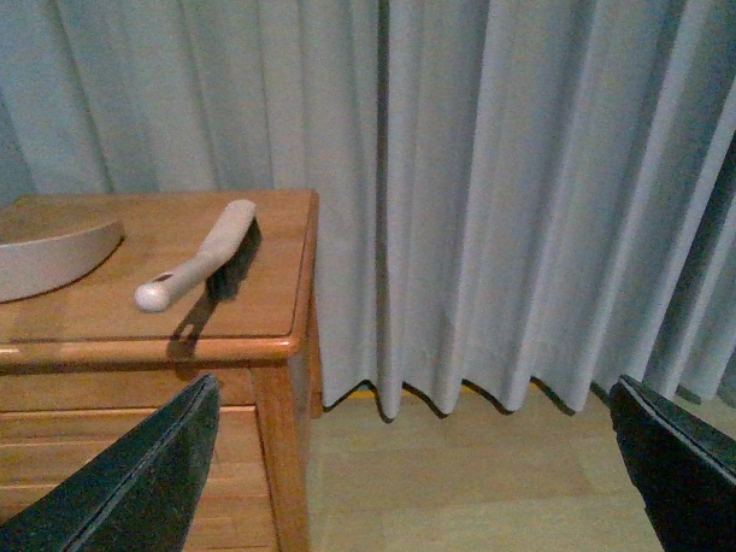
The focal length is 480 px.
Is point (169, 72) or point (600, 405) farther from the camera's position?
point (600, 405)

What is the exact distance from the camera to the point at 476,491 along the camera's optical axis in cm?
89.9

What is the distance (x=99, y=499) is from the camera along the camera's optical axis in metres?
0.065

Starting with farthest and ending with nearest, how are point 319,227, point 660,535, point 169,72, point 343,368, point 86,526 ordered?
point 343,368, point 319,227, point 169,72, point 660,535, point 86,526

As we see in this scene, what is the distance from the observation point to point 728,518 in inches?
2.77

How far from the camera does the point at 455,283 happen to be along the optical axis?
86.8 cm

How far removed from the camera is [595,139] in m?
0.761

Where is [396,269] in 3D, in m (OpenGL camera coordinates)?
(0.051, 0.011, -0.839)

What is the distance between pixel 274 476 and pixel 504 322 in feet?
1.907

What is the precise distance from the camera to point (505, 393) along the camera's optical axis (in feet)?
3.383

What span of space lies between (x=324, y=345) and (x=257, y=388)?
49.0 centimetres

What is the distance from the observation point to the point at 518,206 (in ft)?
2.702

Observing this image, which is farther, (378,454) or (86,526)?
(378,454)

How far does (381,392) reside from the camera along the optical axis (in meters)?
1.029

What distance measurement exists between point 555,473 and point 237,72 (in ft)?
3.013

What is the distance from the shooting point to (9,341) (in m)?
0.423

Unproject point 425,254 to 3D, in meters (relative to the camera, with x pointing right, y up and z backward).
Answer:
(0.107, 0.039, -0.886)

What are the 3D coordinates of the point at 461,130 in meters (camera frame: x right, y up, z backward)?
(0.147, 0.227, -0.750)

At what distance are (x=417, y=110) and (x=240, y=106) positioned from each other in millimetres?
271

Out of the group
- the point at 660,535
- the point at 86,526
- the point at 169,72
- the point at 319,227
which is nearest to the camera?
the point at 86,526

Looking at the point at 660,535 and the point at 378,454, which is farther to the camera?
the point at 378,454

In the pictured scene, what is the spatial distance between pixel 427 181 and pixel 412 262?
0.524 feet

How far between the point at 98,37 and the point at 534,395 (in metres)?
1.069
